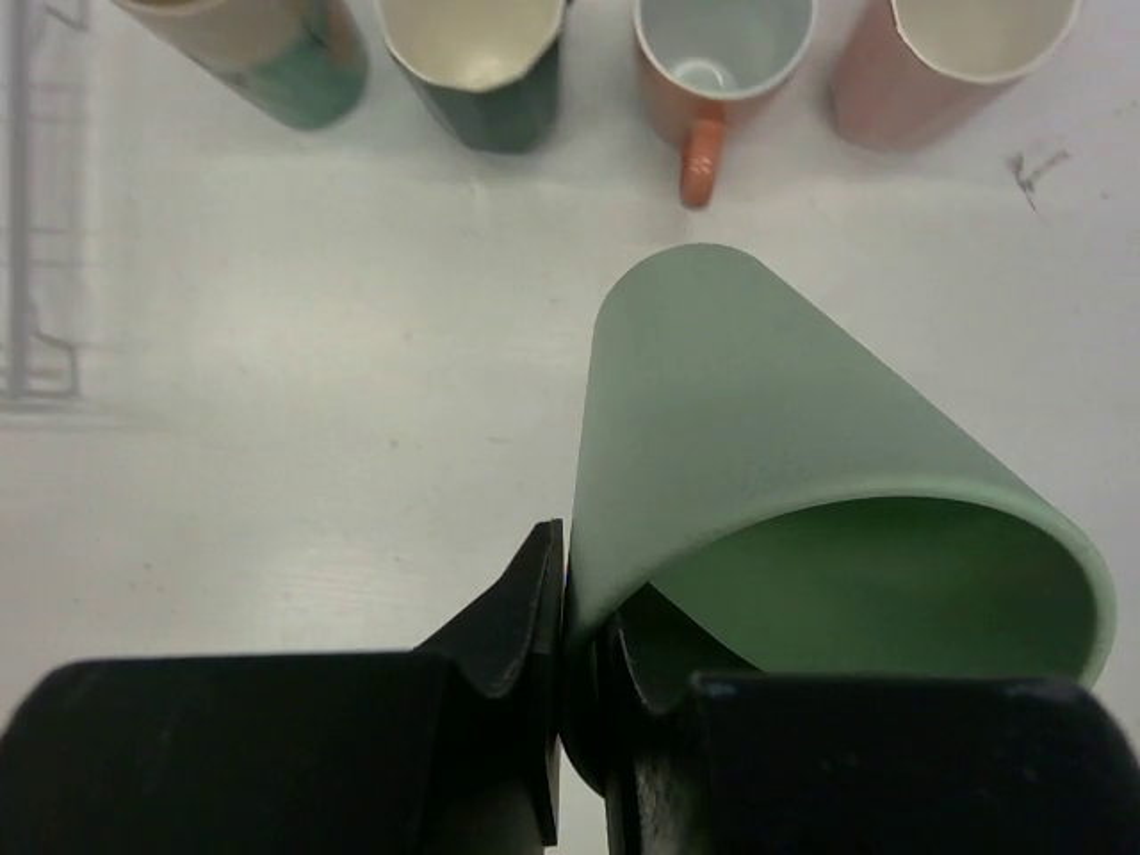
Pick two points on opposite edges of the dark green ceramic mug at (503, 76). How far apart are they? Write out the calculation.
Real size ≈ 6.9 cm
Endpoints: (407, 76), (558, 76)
Size in pixels = 558 − 407 = 151 px
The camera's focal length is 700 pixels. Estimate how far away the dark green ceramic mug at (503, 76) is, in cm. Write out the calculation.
Distance = focal length × real size / size in pixels = 700 × 6.9 / 151 = 32.0 cm
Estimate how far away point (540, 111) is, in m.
0.351
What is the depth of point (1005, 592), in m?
0.121
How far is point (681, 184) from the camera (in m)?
0.345
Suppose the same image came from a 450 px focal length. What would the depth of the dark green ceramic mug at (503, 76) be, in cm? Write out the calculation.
Distance = focal length × real size / size in pixels = 450 × 6.9 / 151 = 20.6 cm
